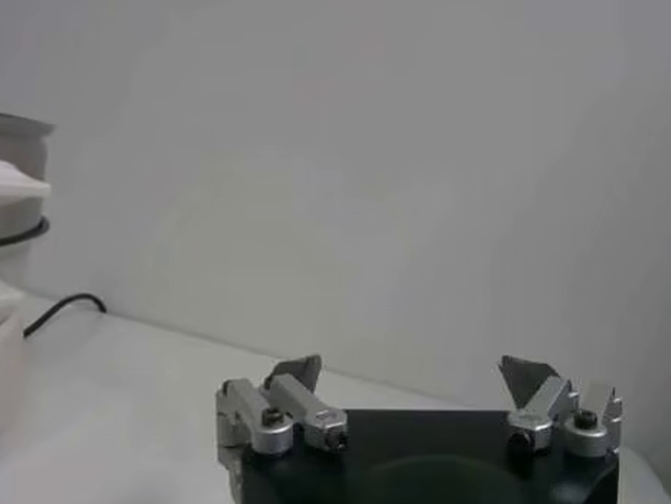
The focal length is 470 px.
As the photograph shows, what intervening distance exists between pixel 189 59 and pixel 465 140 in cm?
33.4

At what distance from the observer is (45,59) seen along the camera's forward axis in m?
0.622

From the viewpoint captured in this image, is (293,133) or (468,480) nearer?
(468,480)

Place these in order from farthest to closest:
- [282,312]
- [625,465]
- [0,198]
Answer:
1. [282,312]
2. [625,465]
3. [0,198]

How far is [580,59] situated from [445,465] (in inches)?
17.70

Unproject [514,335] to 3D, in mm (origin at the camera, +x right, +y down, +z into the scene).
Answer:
(192, 90, 488)

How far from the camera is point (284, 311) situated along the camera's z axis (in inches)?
22.05

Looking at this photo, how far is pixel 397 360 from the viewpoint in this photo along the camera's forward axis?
527 millimetres

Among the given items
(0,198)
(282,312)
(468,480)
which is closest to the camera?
(468,480)

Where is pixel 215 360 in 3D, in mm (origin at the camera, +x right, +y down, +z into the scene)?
(-130, 119, 540)

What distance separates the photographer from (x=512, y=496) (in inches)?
4.72

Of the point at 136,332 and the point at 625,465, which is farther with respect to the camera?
the point at 136,332

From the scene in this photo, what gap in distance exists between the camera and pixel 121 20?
1.935 ft

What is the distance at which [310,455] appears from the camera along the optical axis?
0.471ft

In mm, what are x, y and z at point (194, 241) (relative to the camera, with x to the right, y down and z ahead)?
(-166, -12, 586)

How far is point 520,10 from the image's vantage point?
1.488 ft

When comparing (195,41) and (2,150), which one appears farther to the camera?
(195,41)

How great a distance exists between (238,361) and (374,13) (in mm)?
407

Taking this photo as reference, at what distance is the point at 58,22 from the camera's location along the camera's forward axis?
0.613m

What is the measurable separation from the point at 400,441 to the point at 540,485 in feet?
0.143

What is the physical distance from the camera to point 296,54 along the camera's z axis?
1.750ft

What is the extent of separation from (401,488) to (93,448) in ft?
1.033

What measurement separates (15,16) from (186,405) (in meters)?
0.532
